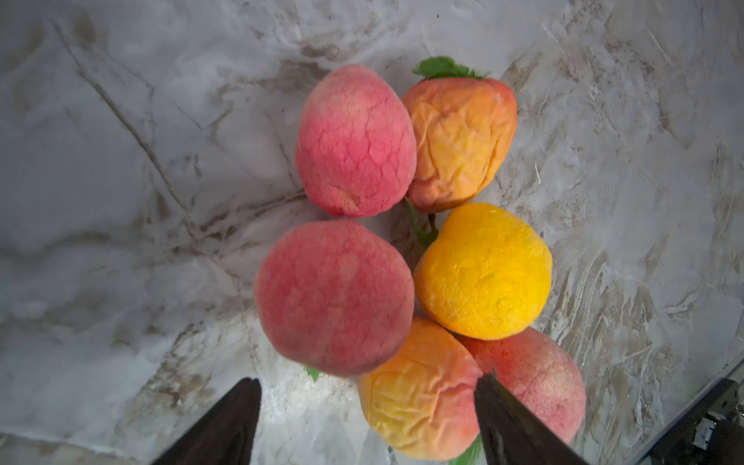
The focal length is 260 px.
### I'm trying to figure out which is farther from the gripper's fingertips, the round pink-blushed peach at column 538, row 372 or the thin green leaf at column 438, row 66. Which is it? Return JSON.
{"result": "thin green leaf"}

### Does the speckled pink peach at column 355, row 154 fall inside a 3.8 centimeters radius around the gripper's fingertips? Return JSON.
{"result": false}

